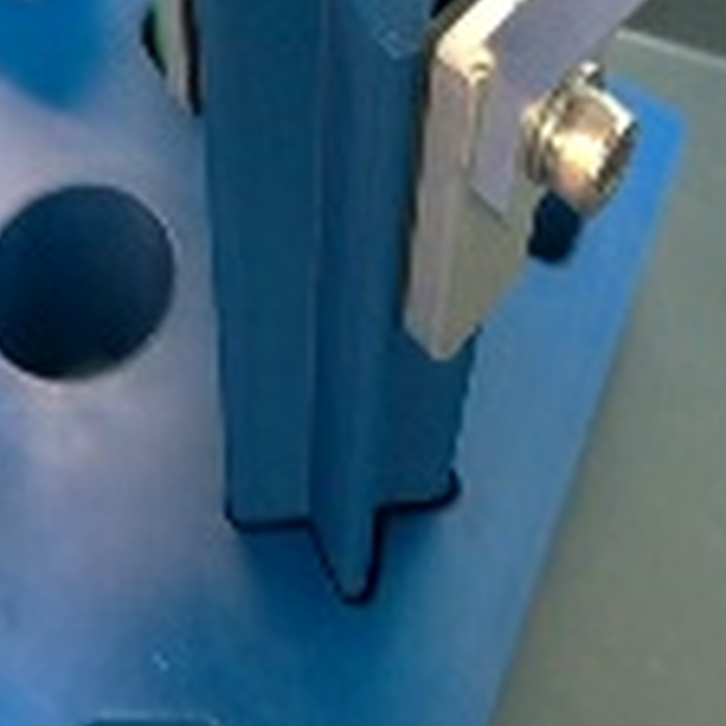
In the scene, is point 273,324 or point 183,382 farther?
point 183,382

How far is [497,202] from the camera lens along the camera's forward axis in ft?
0.366

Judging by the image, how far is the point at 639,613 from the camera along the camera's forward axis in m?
0.247

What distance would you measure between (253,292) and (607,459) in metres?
0.148

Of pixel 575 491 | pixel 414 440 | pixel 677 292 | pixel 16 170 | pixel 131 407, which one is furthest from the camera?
pixel 677 292

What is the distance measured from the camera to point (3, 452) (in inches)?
7.61

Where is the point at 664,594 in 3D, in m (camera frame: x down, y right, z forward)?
(0.042, 0.073, 0.251)

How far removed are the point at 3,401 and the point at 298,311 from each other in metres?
0.081

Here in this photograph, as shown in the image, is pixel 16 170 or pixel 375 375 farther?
pixel 16 170

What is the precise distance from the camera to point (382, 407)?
149 millimetres

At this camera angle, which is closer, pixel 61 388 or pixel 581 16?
pixel 581 16

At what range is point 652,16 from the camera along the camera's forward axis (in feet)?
1.132

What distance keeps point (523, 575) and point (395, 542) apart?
25 millimetres

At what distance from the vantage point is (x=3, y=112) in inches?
9.33

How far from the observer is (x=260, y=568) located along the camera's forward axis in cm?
18.8

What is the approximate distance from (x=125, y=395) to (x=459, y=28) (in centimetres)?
11.6

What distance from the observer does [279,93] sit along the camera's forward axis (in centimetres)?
12.5

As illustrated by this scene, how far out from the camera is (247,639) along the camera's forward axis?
18.1 centimetres

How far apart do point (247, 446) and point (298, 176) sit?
0.048m

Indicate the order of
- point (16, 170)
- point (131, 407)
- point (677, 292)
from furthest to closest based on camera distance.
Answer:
point (677, 292) → point (16, 170) → point (131, 407)

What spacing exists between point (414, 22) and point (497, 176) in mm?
15

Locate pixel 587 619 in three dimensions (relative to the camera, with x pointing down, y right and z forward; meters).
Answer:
(0.046, 0.054, 0.246)

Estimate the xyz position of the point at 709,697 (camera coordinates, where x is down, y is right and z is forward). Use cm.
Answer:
(5.8, 8.0, 23.9)
